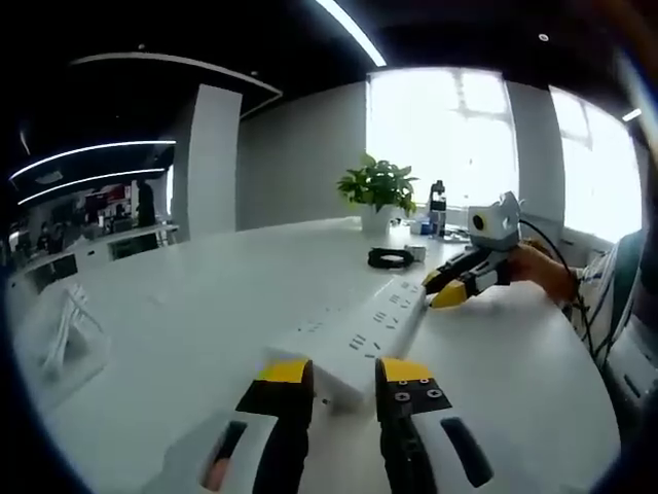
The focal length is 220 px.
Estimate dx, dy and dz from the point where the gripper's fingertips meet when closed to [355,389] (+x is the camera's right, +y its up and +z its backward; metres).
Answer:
(0.013, -0.030, 0.006)

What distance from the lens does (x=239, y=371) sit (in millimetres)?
152

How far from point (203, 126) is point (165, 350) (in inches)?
110.23

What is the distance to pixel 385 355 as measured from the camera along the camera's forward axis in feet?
0.499

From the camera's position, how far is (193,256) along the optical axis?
0.510 meters

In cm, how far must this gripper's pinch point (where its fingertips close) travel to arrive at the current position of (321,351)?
2.5

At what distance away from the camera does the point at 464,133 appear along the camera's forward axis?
1.736m

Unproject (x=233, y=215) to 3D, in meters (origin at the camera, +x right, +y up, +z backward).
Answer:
(-1.410, 0.599, -2.641)

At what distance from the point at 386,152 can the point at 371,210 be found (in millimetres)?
1721

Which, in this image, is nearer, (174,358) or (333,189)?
(174,358)

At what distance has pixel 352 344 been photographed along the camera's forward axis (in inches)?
6.15

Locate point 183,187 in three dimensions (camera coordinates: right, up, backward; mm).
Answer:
(-1832, 854, -1982)

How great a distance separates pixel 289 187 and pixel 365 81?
1.829 meters

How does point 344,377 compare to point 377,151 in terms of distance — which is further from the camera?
point 377,151

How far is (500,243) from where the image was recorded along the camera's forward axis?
239 mm

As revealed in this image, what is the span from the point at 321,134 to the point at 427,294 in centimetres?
282.5

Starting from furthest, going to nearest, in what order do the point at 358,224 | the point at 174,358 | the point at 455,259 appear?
the point at 358,224 → the point at 455,259 → the point at 174,358

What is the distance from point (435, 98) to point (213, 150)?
2684mm

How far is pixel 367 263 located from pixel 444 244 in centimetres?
41.9

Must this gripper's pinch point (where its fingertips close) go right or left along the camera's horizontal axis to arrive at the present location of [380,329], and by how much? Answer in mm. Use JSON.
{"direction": "right", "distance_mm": 39}

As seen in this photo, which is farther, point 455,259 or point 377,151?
point 377,151

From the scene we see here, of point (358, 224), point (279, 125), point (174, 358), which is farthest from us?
point (279, 125)

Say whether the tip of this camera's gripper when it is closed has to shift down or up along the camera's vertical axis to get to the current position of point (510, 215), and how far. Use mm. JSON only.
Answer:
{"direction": "up", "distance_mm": 113}

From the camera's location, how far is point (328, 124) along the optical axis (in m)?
2.438

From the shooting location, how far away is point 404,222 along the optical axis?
1.366 m

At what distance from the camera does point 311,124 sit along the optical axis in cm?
254.0

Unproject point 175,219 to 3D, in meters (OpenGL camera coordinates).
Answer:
(-2.145, 0.532, -2.227)
